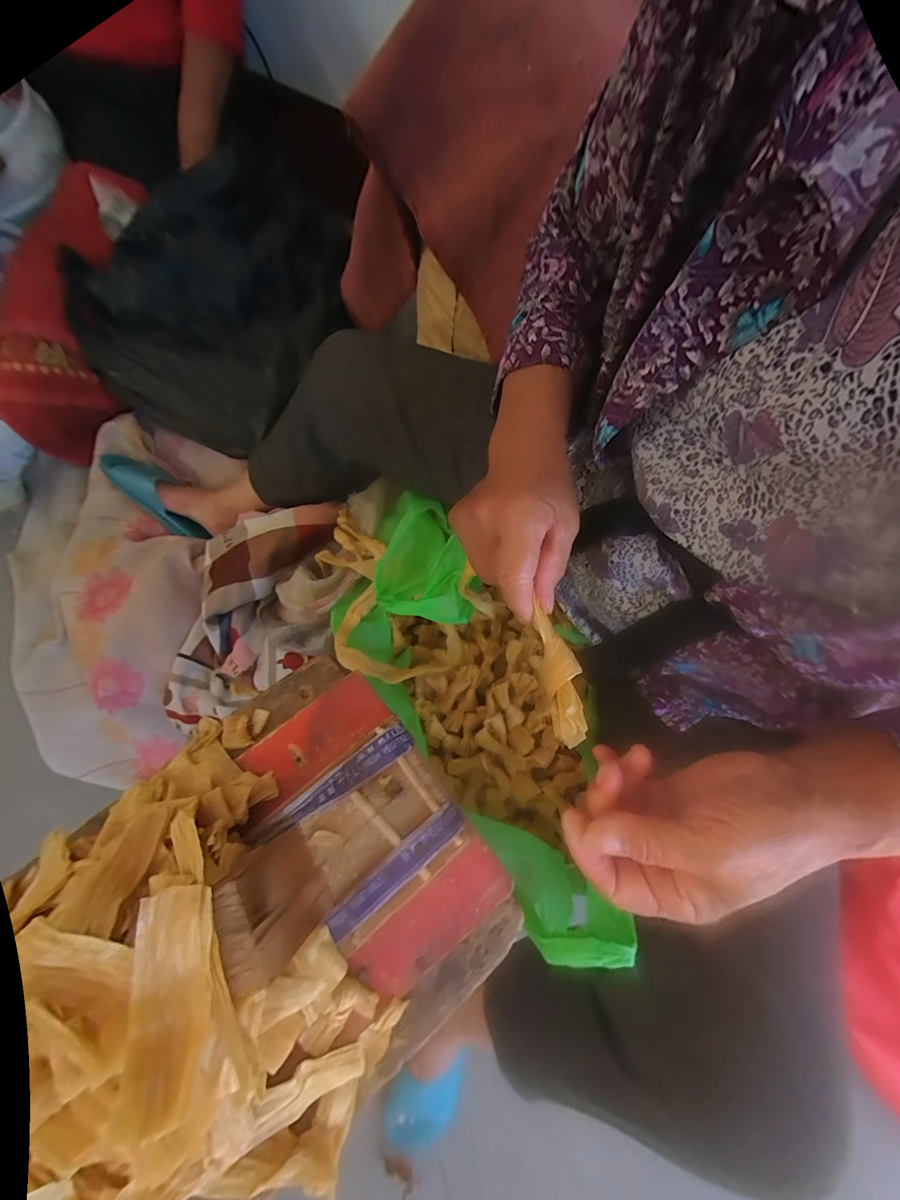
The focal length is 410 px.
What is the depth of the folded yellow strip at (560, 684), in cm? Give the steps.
Edges: (540, 602), (562, 743)
Actual size ≈ 8.6 cm
Size in the image = √((562 - 540)² + (743 - 602)²) = 143 px
Depth = focal length · actual size / size in the image = 410 · 8.6 / 143 = 24.7 cm
